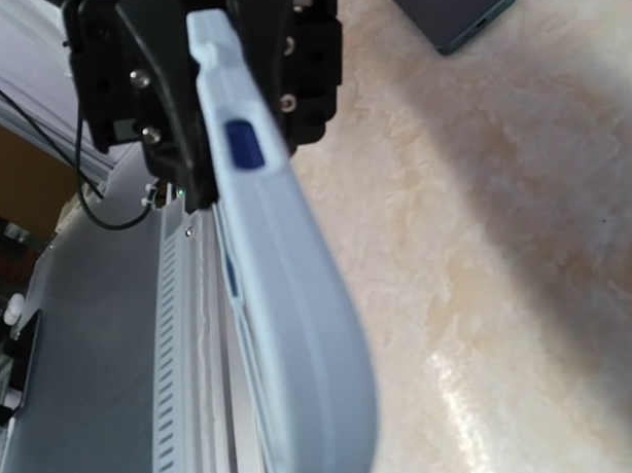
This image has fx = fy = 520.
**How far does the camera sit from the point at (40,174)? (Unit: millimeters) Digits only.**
1552

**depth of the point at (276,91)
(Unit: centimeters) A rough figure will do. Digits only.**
14

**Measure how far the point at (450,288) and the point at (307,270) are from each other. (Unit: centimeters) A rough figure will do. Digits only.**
21

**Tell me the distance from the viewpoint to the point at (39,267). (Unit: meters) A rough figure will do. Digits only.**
0.86

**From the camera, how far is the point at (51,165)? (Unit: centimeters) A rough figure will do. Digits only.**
156

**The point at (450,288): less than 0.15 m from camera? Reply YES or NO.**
NO

